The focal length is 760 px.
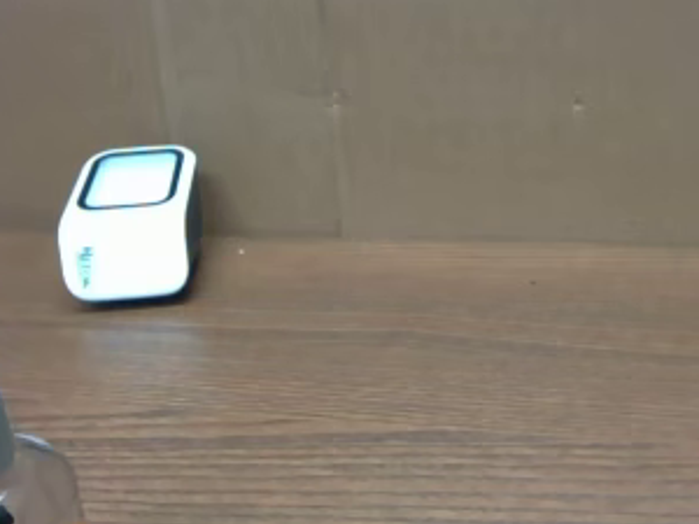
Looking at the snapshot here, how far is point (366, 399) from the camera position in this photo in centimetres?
44.1

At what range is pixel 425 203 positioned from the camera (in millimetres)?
633

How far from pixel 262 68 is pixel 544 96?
0.226 m

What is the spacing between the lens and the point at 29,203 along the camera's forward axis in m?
0.730

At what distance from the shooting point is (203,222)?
2.270 feet

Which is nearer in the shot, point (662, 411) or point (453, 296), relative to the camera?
point (662, 411)

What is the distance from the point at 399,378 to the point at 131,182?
0.268 metres

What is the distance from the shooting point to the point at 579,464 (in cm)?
37.5

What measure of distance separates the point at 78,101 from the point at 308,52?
0.706 feet

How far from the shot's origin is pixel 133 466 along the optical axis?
0.404 meters

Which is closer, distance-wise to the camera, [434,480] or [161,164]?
[434,480]

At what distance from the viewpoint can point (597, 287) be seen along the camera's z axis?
1.779ft

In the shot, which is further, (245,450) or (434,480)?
(245,450)

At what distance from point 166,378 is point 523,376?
21.9 centimetres

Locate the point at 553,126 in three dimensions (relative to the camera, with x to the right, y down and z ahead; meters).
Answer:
(0.160, -0.105, 0.580)

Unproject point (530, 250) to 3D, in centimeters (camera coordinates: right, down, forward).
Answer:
(14.9, -0.9, 61.0)

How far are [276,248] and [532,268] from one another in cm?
21.7

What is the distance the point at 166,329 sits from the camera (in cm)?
53.7

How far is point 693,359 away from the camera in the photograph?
0.448 metres

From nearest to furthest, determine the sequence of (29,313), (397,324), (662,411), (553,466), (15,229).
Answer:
(553,466)
(662,411)
(397,324)
(29,313)
(15,229)

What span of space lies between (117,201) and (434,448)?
0.309m

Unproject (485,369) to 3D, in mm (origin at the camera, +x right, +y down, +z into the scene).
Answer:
(84, 66, 459)

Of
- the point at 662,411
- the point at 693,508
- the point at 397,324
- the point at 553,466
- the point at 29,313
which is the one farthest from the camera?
the point at 29,313
